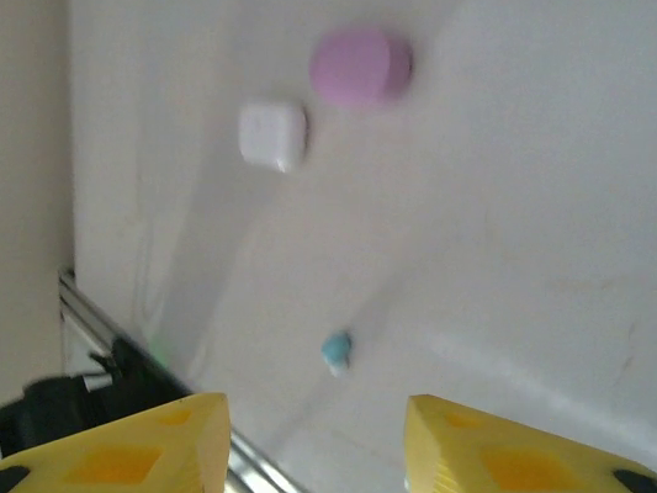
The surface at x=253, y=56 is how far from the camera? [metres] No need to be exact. 0.36 m or so.
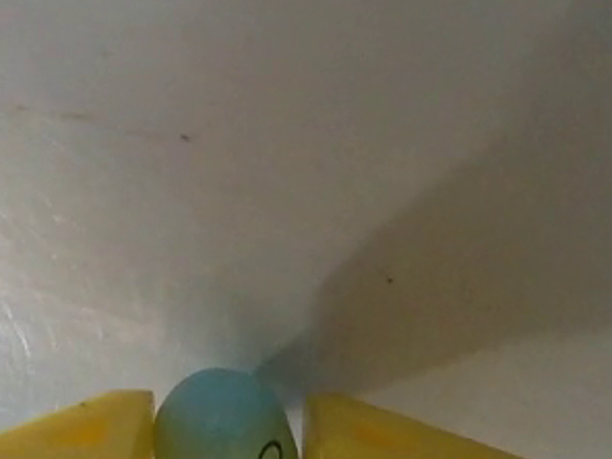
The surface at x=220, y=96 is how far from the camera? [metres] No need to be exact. 0.07 m or so.
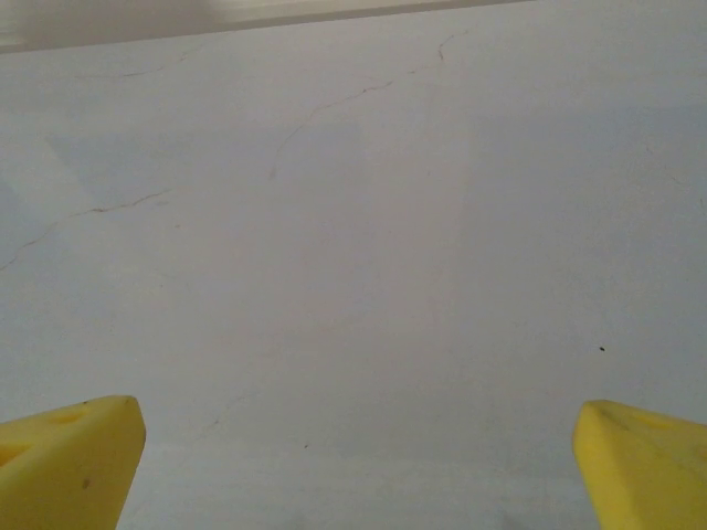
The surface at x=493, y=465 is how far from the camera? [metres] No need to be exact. 0.14 m or so.
